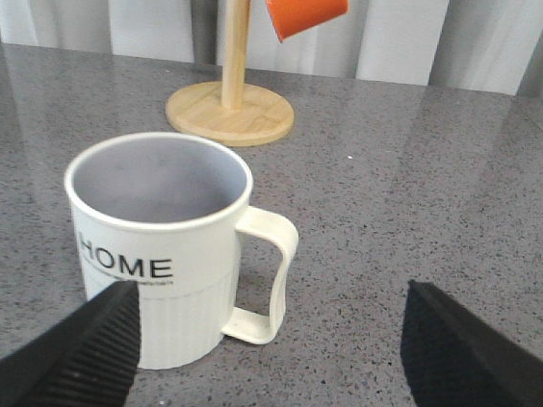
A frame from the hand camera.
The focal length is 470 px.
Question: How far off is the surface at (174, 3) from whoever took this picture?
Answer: About 57.0 centimetres.

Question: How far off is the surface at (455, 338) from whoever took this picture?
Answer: About 9.0 centimetres.

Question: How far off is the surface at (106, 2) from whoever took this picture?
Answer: About 58.6 centimetres.

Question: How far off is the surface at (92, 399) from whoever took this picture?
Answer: About 8.9 centimetres.

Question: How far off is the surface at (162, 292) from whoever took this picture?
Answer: About 20.8 centimetres.

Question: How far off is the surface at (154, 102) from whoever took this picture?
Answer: About 50.2 centimetres.

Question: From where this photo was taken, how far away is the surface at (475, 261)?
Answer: Estimated at 34.3 centimetres.

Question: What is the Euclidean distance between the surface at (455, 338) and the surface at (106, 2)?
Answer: Just about 61.3 centimetres.

